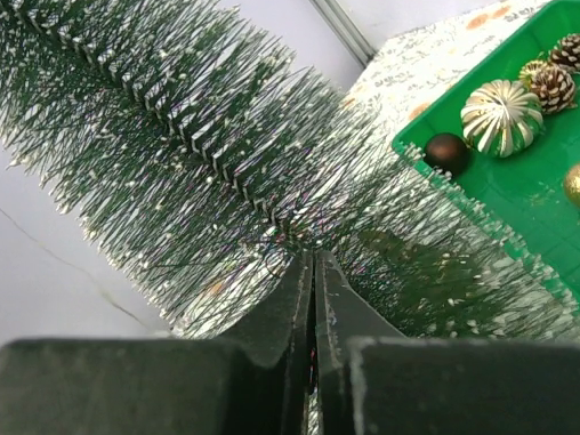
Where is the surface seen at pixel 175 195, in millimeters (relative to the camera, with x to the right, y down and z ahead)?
(-40, -8, 161)

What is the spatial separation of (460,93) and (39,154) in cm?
44.5

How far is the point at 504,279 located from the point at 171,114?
0.421ft

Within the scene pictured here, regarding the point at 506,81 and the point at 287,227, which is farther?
the point at 506,81

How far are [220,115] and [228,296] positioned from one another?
2.51 inches

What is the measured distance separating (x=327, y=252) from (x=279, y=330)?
6.9 cm

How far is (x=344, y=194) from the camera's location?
157 mm

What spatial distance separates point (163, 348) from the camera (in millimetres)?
34

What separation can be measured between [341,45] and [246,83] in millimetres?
848

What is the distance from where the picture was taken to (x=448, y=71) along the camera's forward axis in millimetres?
646

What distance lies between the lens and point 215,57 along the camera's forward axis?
15.8cm

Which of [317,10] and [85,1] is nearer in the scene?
[85,1]

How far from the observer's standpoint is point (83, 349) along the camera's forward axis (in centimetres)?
3.4

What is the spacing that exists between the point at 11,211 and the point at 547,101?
0.72 meters

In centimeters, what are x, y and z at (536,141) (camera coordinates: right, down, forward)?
(24.8, -7.7, 43.3)

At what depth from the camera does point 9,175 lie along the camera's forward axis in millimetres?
678

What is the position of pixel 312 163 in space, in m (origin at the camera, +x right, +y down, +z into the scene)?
(0.008, -0.019, 0.158)

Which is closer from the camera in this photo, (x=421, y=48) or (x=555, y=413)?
(x=555, y=413)

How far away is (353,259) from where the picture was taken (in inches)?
6.17

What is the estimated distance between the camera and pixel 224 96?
0.515 ft

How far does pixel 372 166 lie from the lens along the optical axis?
0.16 metres

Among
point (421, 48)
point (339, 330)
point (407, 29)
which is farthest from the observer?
point (407, 29)

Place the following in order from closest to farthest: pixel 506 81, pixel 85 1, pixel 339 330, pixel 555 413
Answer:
pixel 555 413 < pixel 339 330 < pixel 85 1 < pixel 506 81
